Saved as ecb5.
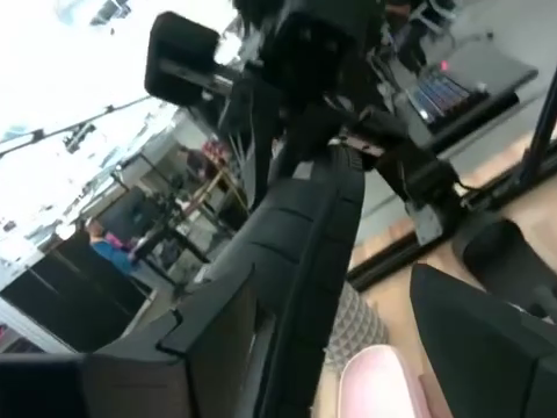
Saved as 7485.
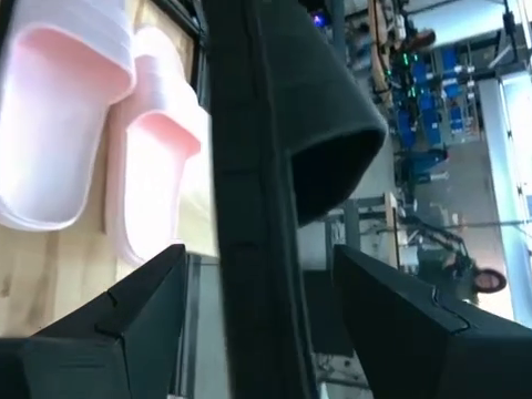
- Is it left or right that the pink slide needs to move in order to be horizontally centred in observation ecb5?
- Left.
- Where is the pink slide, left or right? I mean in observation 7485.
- Left.
